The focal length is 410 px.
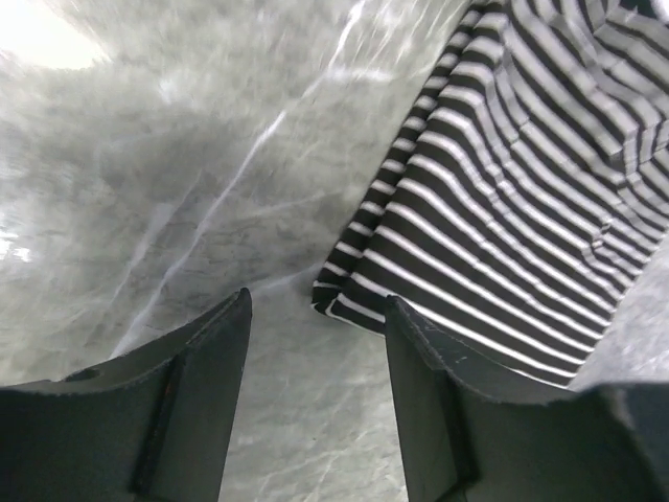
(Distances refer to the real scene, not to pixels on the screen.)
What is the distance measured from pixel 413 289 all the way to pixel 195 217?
3.39 inches

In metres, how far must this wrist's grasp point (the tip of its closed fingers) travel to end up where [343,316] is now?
0.013

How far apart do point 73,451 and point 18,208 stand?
0.282 ft

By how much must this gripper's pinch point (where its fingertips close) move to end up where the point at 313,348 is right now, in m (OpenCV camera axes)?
(-0.003, 0.023, 0.028)

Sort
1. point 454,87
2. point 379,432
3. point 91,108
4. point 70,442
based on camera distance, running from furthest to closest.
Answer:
1. point 379,432
2. point 454,87
3. point 91,108
4. point 70,442

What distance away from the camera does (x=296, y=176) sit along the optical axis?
0.150 metres

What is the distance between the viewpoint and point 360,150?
16.1 centimetres

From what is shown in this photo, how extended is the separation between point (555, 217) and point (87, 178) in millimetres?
194

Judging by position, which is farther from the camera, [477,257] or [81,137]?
[477,257]

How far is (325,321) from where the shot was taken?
0.177 metres

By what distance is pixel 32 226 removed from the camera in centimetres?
11.4

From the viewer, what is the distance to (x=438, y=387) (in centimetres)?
7.4

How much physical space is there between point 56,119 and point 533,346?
0.220 meters

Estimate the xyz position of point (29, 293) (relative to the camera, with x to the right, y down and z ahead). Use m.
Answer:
(-0.089, 0.012, 0.118)

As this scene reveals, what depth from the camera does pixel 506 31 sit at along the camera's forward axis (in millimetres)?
161

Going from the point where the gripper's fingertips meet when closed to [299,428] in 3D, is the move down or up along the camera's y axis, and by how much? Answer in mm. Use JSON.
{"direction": "down", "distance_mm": 62}

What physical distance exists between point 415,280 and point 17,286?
13.1 centimetres

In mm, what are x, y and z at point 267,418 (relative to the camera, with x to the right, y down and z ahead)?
(-28, 71, 176)

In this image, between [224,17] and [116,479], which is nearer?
[116,479]

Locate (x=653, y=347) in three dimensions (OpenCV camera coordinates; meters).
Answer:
(0.308, 0.090, 0.388)

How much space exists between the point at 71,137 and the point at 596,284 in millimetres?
250

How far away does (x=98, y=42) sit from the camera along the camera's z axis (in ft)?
0.359

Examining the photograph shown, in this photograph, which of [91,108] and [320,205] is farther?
[320,205]

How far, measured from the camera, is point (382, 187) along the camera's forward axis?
167mm

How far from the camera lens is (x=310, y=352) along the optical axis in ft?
0.582

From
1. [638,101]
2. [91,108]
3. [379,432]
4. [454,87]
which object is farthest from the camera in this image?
[379,432]

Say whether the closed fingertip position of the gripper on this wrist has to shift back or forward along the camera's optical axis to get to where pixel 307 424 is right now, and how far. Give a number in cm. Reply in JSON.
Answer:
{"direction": "forward", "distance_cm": 4.0}
